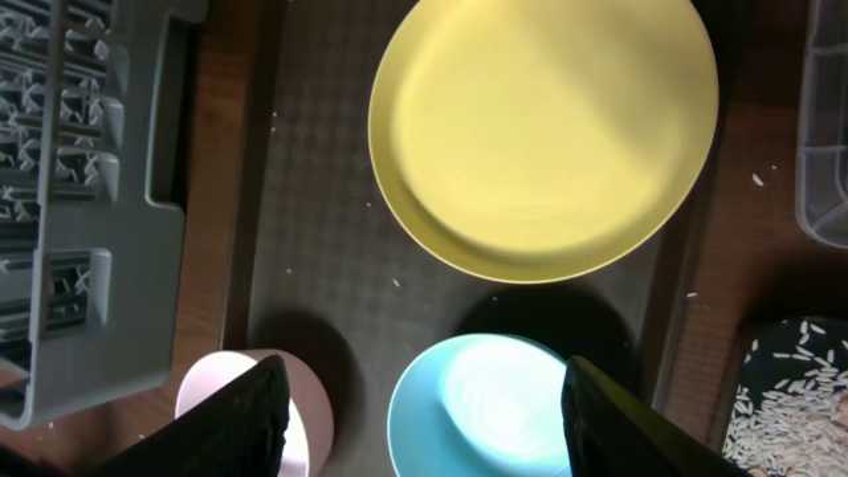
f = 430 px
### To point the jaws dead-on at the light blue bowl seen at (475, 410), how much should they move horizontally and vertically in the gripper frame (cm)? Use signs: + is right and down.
(+3.3, +13.7)

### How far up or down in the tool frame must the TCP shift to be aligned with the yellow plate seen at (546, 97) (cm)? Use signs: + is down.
-4.2

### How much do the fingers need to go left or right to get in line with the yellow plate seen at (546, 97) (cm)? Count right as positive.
+7.1

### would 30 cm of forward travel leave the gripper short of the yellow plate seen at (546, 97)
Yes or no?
No.

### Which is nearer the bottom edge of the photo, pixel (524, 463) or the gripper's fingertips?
Pixel (524, 463).

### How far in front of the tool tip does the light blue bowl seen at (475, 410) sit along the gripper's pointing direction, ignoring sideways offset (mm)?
126

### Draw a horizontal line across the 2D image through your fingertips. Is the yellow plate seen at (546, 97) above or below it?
Above.

